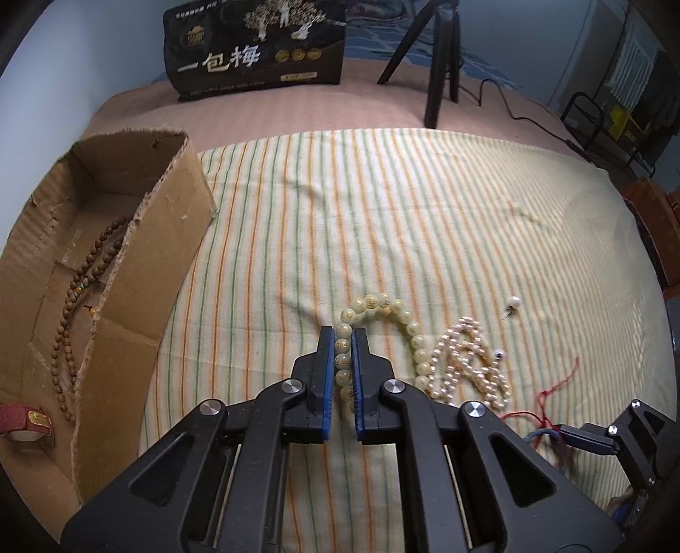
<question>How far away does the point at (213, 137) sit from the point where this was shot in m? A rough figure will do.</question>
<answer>0.21 m</answer>
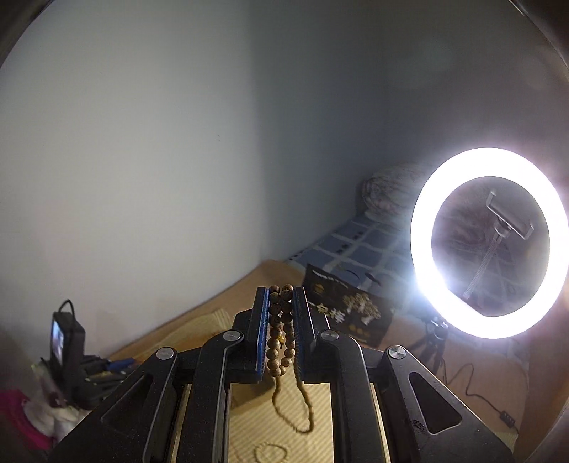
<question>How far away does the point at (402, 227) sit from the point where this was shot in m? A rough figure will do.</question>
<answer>0.98 m</answer>
